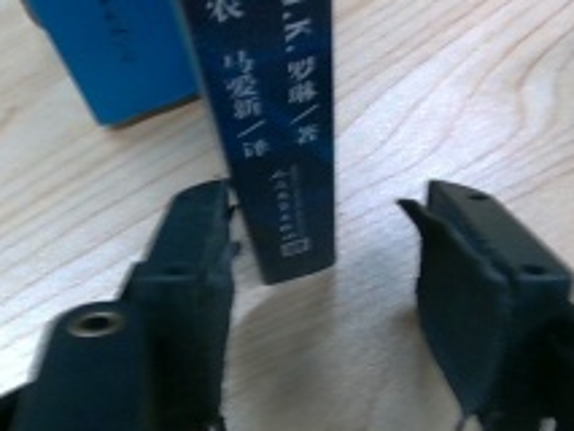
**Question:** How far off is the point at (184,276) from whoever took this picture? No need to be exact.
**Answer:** Around 7 centimetres.

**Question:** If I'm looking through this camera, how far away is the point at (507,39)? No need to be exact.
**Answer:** Around 14 centimetres.

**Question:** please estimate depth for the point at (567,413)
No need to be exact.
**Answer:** Around 7 centimetres.

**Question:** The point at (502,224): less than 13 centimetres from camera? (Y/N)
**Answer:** Y.

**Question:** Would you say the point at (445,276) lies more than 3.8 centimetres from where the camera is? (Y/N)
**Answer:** Y.

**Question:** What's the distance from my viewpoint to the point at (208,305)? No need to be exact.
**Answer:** Around 8 centimetres.

